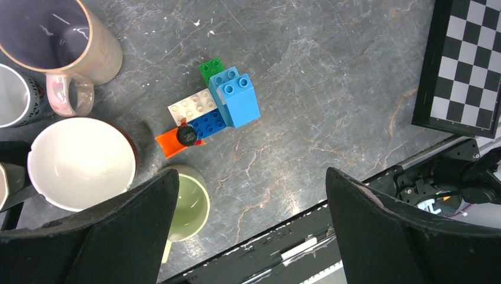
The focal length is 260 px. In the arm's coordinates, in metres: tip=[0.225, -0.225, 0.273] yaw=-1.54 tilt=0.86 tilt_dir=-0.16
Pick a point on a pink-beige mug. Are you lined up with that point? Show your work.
Pink-beige mug: pixel (56, 39)
Spot straight below the gripper: (217, 148)
Gap right in the picture ≈ -0.208 m
Gap up in the picture ≈ 0.146 m
Picture right, in the arm's axes = (cos(yaw), sin(yaw)) = (cos(-1.54), sin(-1.54)) = (0.031, -1.000)
Picture up, in the arm's axes = (-sin(yaw), cos(yaw)) = (1.000, 0.031)
Move = gap right × picture right + gap up × picture up = -0.208 × (0.031, -1.000) + 0.146 × (1.000, 0.031) = (0.140, 0.213) m
Target = tip + move = (0.225, -0.225) + (0.140, 0.213) = (0.365, -0.012) m
Length of the move = √(0.140² + 0.213²) = 0.255 m
Lined up (within 0.02 m)? 0.255 ≥ 0.02, so no
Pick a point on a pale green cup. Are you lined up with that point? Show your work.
Pale green cup: pixel (190, 217)
Spot straight below the gripper: (217, 148)
Gap right in the picture ≈ -0.042 m
Gap up in the picture ≈ -0.094 m
Picture right, in the arm's axes = (cos(yaw), sin(yaw)) = (cos(-1.54), sin(-1.54)) = (0.031, -1.000)
Picture up, in the arm's axes = (-sin(yaw), cos(yaw)) = (1.000, 0.031)
Move = gap right × picture right + gap up × picture up = -0.042 × (0.031, -1.000) + (-0.094) × (1.000, 0.031) = (-0.095, 0.039) m
Target = tip + move = (0.225, -0.225) + (-0.095, 0.039) = (0.130, -0.186) m
Length of the move = √((-0.095)² + 0.039²) = 0.103 m
Lined up (within 0.02 m)? 0.103 ≥ 0.02, so no
